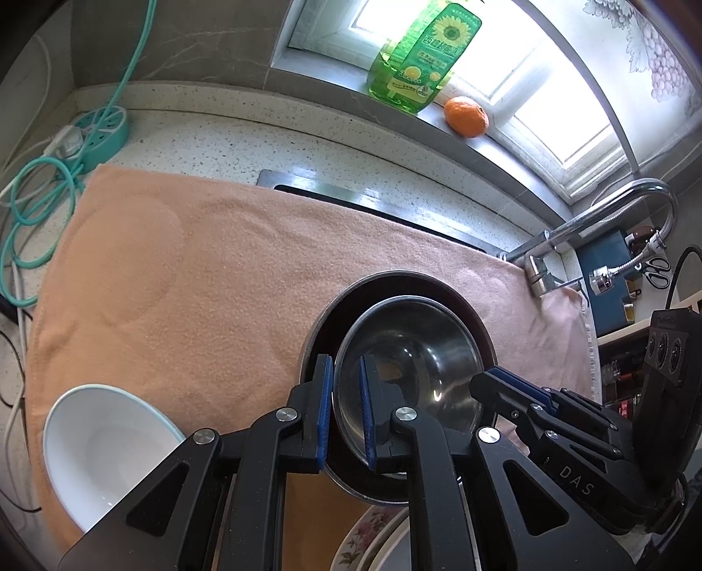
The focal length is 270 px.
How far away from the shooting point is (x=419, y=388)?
17.6cm

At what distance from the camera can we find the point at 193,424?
0.475 feet

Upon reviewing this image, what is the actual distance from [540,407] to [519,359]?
0.707 ft

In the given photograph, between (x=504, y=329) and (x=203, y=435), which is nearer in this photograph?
(x=203, y=435)

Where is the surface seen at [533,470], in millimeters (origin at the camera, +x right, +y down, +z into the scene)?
(51, 48, 48)

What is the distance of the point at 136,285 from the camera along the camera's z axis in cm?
15.9

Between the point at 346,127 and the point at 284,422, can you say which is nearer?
the point at 284,422

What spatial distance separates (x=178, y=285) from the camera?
174 mm

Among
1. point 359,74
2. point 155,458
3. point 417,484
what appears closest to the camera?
point 417,484

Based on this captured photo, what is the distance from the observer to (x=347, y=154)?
350 mm

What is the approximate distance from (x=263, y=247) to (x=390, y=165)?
0.27m

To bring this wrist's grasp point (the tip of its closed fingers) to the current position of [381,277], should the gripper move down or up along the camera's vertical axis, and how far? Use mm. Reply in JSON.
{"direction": "up", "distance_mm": 43}

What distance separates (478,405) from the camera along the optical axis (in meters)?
0.16

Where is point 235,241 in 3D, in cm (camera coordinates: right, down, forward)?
(-9.0, -4.2, 20.5)

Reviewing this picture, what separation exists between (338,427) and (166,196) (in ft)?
0.75

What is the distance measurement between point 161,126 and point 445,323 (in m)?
0.41

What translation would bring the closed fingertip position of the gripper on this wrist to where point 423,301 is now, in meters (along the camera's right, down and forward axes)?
(0.049, -0.029, 0.034)

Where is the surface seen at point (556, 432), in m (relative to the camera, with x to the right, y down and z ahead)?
(0.103, 0.069, 0.089)

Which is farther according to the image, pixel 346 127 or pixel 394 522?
pixel 346 127

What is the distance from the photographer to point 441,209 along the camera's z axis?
387 mm

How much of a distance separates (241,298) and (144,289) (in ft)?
0.26

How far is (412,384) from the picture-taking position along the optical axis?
175mm

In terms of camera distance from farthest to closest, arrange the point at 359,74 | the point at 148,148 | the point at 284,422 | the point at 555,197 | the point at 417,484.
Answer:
the point at 555,197, the point at 359,74, the point at 148,148, the point at 284,422, the point at 417,484

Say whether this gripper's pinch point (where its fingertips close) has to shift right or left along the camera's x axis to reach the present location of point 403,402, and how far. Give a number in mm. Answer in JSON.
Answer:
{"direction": "right", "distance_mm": 20}

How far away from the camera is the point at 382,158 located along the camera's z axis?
37.7cm

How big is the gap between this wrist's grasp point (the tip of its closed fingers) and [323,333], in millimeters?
18

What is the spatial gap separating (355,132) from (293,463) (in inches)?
15.09
